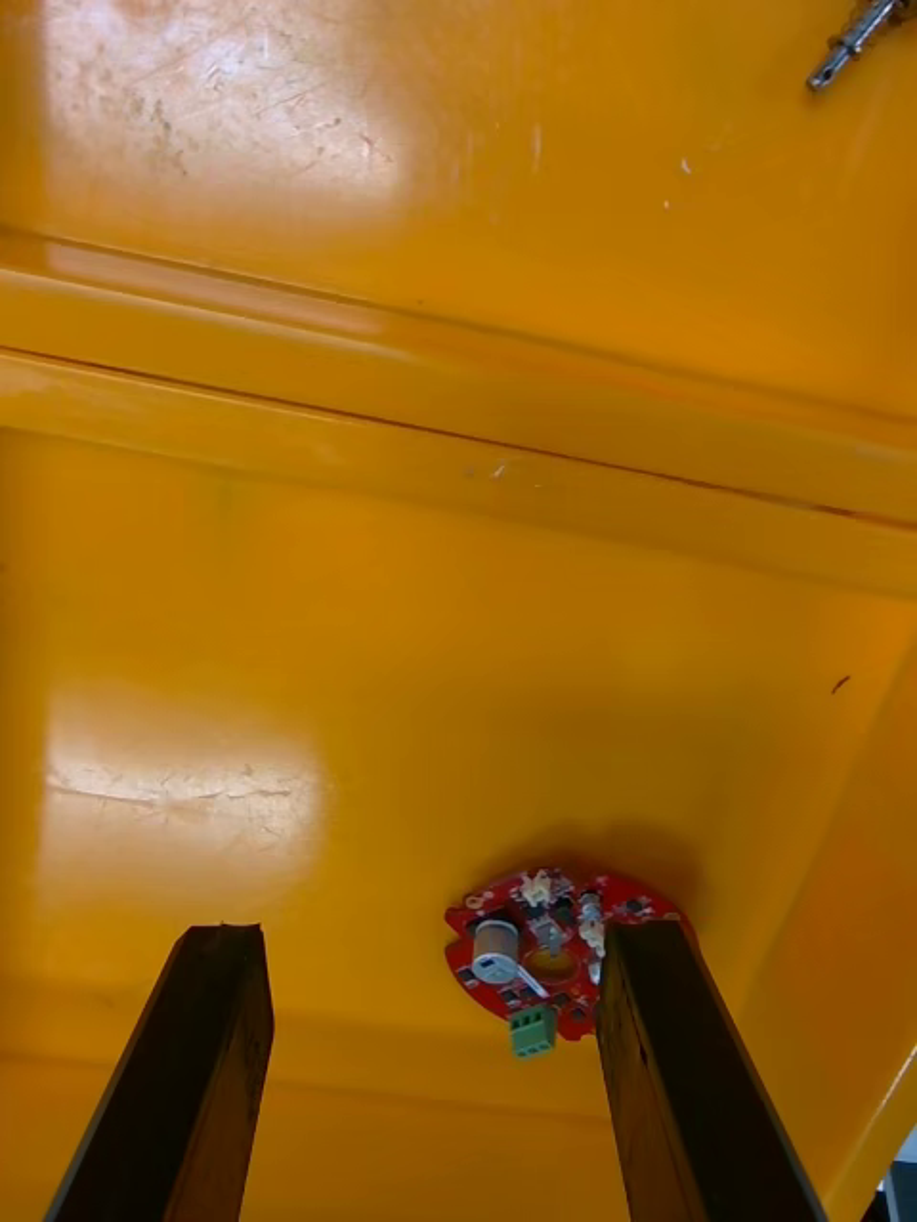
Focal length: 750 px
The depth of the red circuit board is 262 millimeters.
